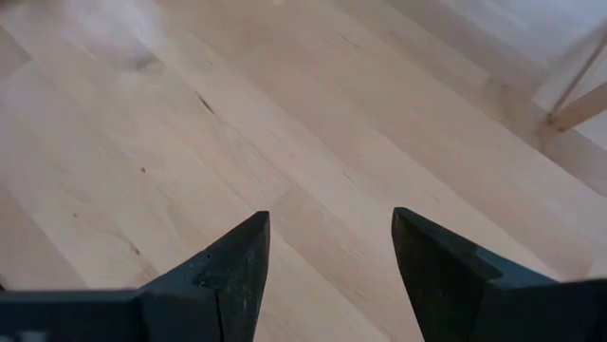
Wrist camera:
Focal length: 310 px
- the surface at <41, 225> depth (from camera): 10.6 in
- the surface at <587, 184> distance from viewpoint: 11.2 in
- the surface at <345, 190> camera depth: 11.1 in
